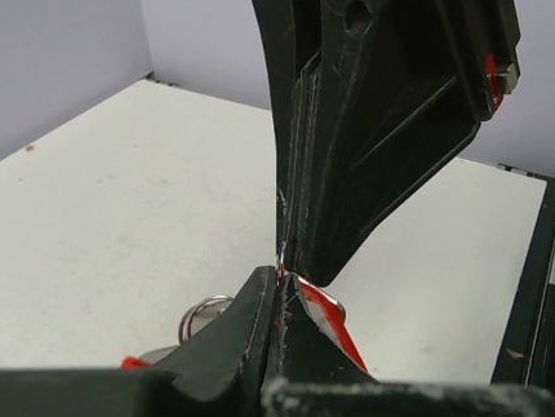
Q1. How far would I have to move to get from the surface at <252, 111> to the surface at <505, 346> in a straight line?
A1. around 21.3 inches

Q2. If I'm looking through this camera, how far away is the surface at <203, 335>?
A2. around 3.7 inches

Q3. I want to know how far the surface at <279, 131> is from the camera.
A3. around 6.3 inches

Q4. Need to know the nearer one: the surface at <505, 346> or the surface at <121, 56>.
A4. the surface at <505, 346>

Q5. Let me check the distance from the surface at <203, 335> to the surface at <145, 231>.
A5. around 21.3 inches

